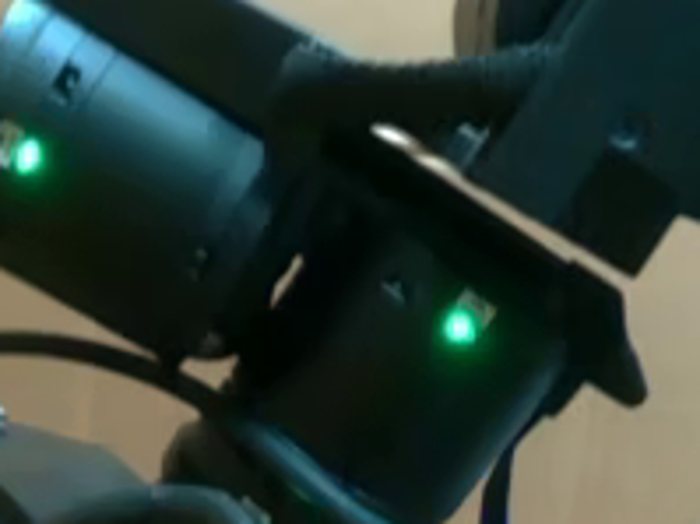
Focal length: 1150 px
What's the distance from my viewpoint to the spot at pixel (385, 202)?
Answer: 8.5 inches
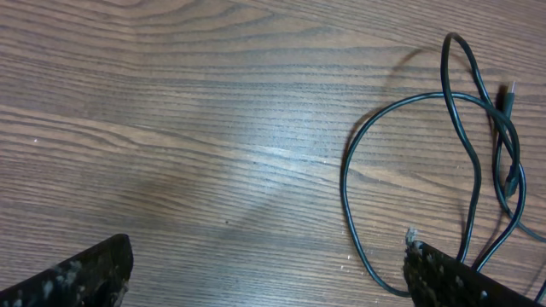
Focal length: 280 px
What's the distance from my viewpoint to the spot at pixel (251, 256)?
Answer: 9.2 inches
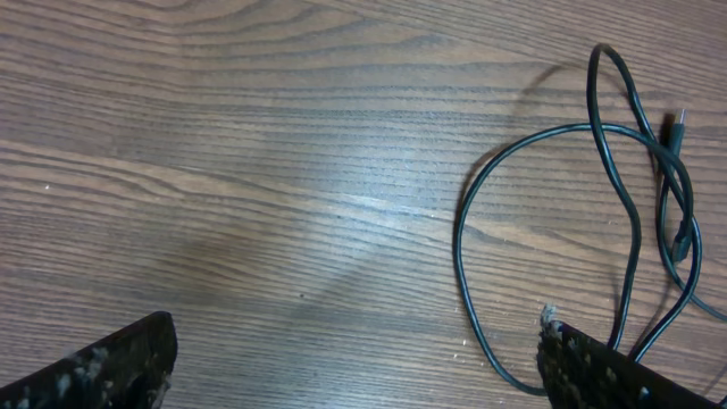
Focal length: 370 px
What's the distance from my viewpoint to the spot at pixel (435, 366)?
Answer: 9.6 inches
